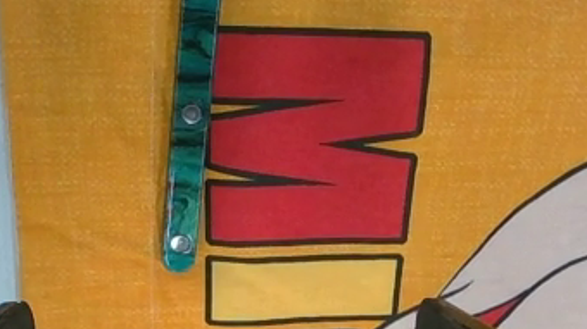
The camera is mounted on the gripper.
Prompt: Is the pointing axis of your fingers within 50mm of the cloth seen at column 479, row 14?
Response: no

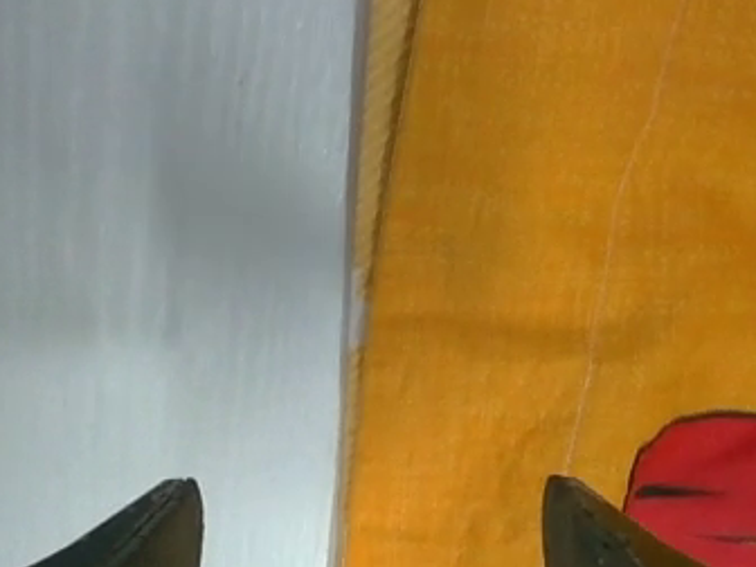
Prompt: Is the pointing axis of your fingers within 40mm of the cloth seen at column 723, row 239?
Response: no

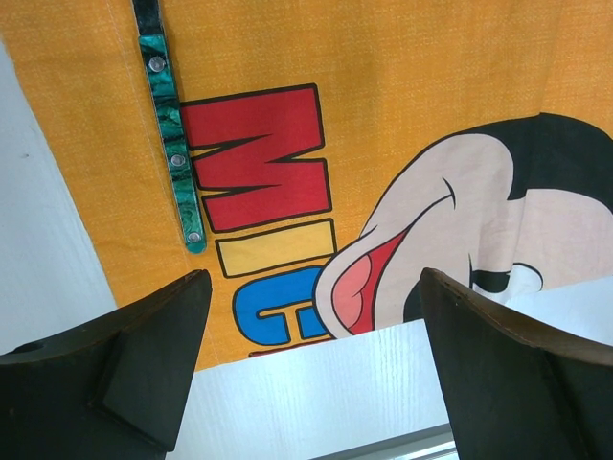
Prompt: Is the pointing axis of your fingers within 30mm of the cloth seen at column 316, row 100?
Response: yes

